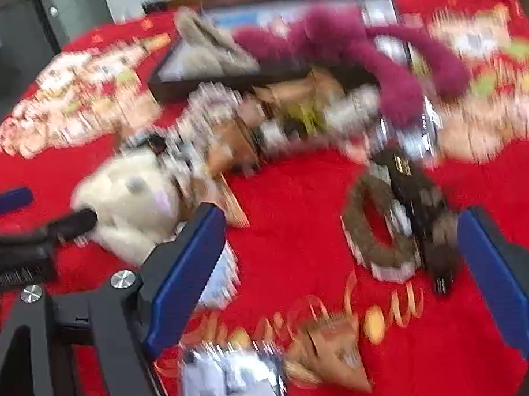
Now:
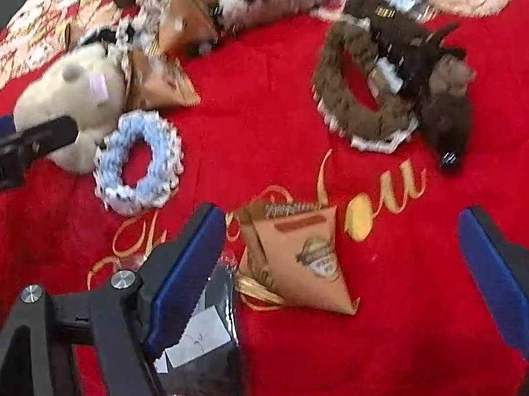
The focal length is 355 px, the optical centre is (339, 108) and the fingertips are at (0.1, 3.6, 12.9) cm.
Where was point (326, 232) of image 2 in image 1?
[353, 336]
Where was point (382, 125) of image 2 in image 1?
[395, 261]
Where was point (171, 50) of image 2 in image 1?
[219, 171]
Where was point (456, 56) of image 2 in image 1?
[454, 213]
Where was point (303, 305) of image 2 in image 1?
[334, 384]
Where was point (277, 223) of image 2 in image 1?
[322, 332]
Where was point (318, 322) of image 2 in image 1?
out of view
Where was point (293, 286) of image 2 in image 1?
[330, 372]
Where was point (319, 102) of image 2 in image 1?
[347, 236]
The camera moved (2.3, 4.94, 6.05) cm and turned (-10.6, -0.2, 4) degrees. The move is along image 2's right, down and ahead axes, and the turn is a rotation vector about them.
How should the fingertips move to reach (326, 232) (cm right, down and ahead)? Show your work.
Match in image 1: (353, 336)
Lens distortion: too large to triangulate
Estimated depth ≈ 13.3 cm
Right of the camera ≈ -0.5 cm
Down from the camera ≈ 4.8 cm
From the fingertips = (right, down, depth) - fingertips = (-0.5, 4.8, 13.3) - (0.1, 3.6, 12.9) = (-0.6, 1.2, 0.4) cm
Between the fingers? maybe
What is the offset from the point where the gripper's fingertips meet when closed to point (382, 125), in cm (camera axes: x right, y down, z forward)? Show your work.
Match in image 1: (395, 261)
Lens distortion: too large to triangulate
Estimated depth ≈ 17.5 cm
Right of the camera = (x - centre x) * depth / focal length = (382 - 339) * 17.5 / 355 = 2.1 cm
Down from the camera = (y - centre y) * depth / focal length = (125 - 108) * 17.5 / 355 = 0.8 cm
From the fingertips = (right, down, depth) - fingertips = (2.1, 0.8, 17.5) - (0.1, 3.6, 12.9) = (2.0, -2.8, 4.6) cm
Between the fingers? no
